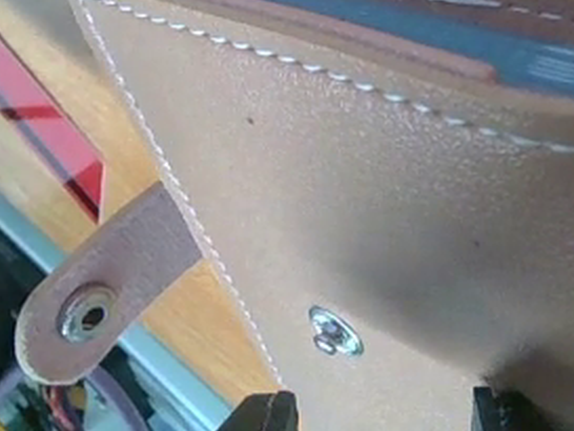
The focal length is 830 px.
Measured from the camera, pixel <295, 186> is 8.6 centimetres away.
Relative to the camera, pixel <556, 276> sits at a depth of 6.7 centimetres.
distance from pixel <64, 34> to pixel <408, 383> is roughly 11.3 centimetres
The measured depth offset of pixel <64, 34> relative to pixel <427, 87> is 11.7 centimetres.
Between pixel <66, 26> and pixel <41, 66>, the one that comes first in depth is pixel <66, 26>.
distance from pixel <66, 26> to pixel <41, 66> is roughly 3.5 centimetres
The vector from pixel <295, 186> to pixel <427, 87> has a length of 2.8 centimetres.
